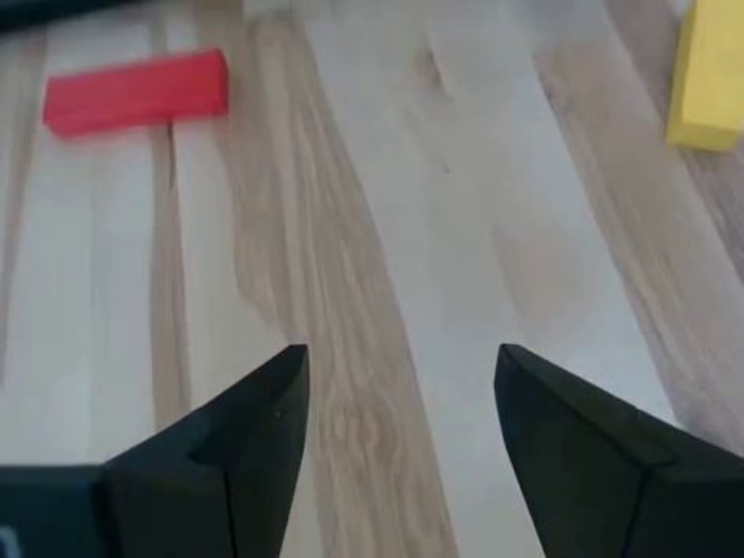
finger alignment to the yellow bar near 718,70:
right by 0.138 m; up by 0.066 m
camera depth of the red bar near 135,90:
0.247 m
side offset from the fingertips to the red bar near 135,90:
left by 0.122 m
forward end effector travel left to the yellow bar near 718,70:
0.129 m
